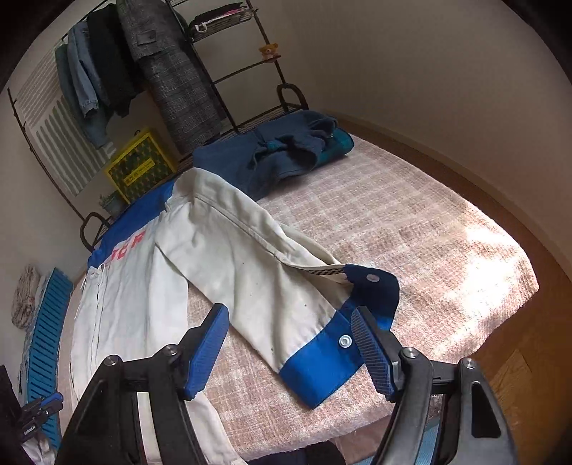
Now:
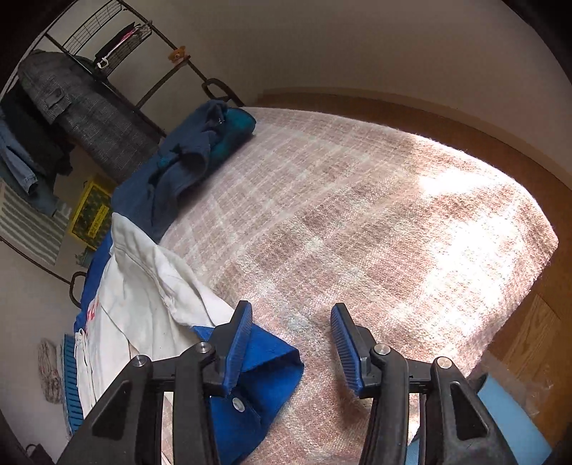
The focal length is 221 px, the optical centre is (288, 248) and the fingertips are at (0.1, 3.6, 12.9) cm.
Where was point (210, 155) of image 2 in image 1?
[319, 158]
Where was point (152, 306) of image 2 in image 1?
[237, 260]
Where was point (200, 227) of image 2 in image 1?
[300, 210]
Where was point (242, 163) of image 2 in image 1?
[340, 175]
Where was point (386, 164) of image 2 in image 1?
[448, 214]
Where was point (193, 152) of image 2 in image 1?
[308, 150]
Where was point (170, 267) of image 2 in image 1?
[282, 231]
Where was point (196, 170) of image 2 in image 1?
[305, 165]
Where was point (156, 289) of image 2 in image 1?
[252, 246]
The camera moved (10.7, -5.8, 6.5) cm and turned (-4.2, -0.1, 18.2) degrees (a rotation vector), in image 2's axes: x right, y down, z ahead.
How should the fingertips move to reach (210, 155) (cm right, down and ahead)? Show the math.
In image 1: (319, 158)
Lens distortion: too large to triangulate
Depth ~ 28.5 cm
Right of the camera ~ -11.3 cm
Down from the camera ~ -13.5 cm
Offset = (right, down, depth) - fingertips = (-11.3, -13.5, 28.5) - (0.1, 3.6, 12.9) = (-11.4, -17.1, 15.6) cm
Between the fingers? no
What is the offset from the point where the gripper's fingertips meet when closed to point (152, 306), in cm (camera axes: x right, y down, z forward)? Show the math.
In image 1: (237, 260)
Lens distortion: too large to triangulate
Depth ~ 22.3 cm
Right of the camera ~ -16.3 cm
Down from the camera ~ 7.0 cm
Offset = (right, down, depth) - fingertips = (-16.3, 7.0, 22.3) - (0.1, 3.6, 12.9) = (-16.4, 3.4, 9.4) cm
Between the fingers? no
